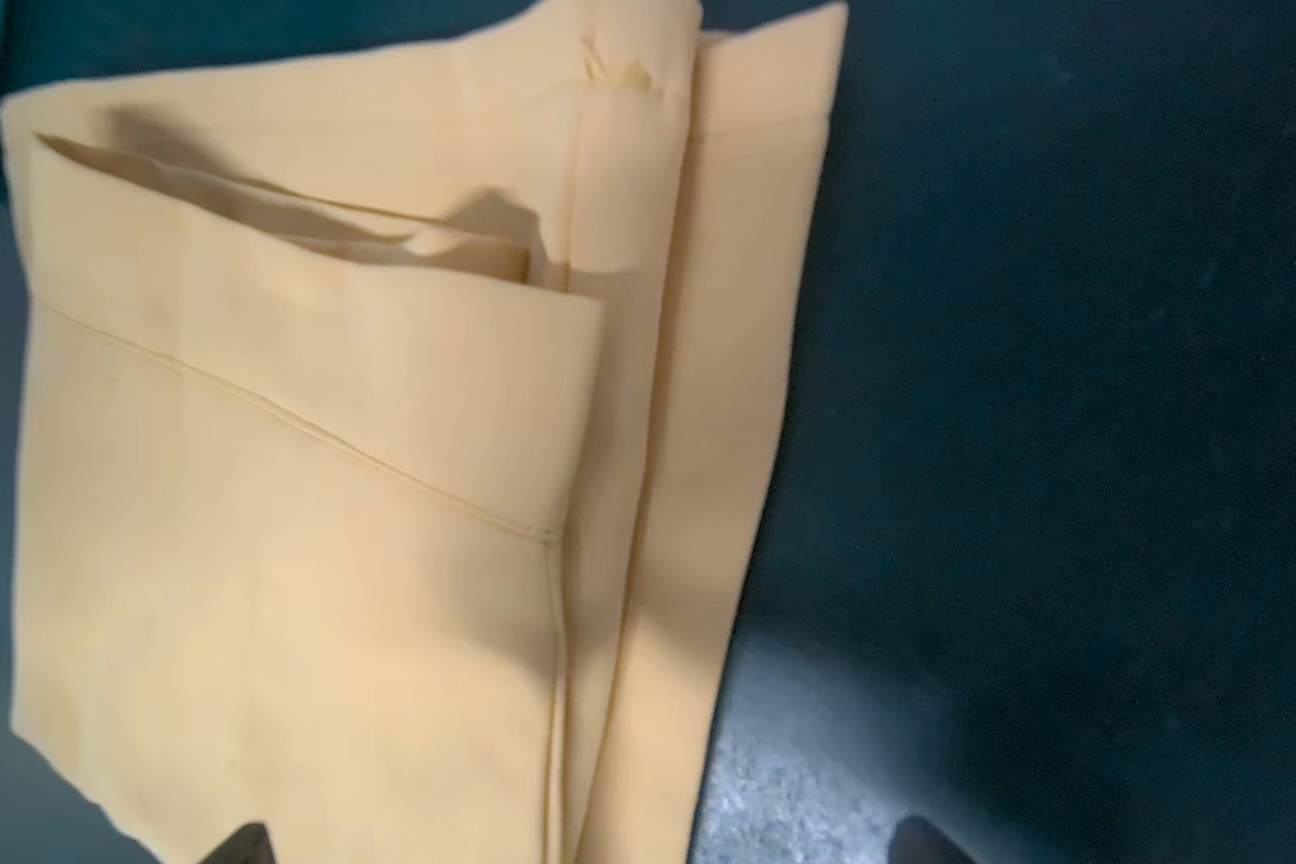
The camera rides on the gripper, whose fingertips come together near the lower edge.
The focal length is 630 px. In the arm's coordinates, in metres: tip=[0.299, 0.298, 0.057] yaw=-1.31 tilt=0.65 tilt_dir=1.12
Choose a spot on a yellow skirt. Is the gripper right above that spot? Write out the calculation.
Yellow skirt: pixel (384, 492)
Spot straight below the gripper: (666, 751)
Error right in the picture ~ -0.054 m
Error up in the picture ~ 0.050 m
Picture right, in the arm's axes = (cos(yaw), sin(yaw)) = (cos(-1.31), sin(-1.31)) = (0.258, -0.966)
Picture up, in the arm's axes = (-sin(yaw), cos(yaw)) = (0.966, 0.258)
Move = error right * picture right + error up * picture up = -0.054 * (0.258, -0.966) + 0.050 * (0.966, 0.258) = (0.034, 0.065) m
New position = tip + move = (0.299, 0.298) + (0.034, 0.065) = (0.333, 0.363) m
Distance to move = sqrt(0.034**2 + 0.065**2) = 0.073 m
Lined up (within 0.02 m)? 0.073 >= 0.02, so no
